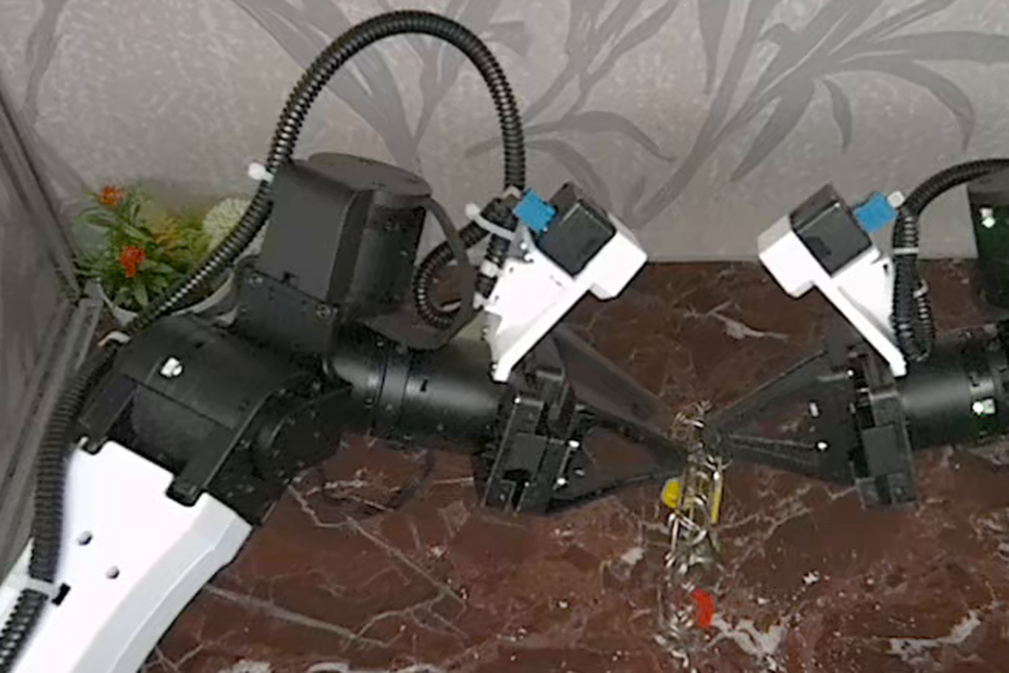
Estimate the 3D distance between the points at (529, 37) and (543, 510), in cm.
64.4
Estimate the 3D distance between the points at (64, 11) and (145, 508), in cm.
76.4
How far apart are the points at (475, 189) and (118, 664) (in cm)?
83.1
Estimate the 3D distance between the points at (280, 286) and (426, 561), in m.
0.554
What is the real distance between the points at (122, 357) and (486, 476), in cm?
16.5
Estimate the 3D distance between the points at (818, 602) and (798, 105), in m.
0.484
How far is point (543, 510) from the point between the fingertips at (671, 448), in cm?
8.4
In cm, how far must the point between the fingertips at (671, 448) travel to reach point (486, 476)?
11.0
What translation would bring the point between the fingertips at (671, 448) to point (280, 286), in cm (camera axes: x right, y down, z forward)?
-17.8, -7.6, -9.0
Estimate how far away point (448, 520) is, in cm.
102.9
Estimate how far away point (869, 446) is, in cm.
53.8
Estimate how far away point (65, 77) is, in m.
1.084
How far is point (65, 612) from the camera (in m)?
0.421
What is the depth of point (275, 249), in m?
0.491
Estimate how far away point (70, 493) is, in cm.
44.2
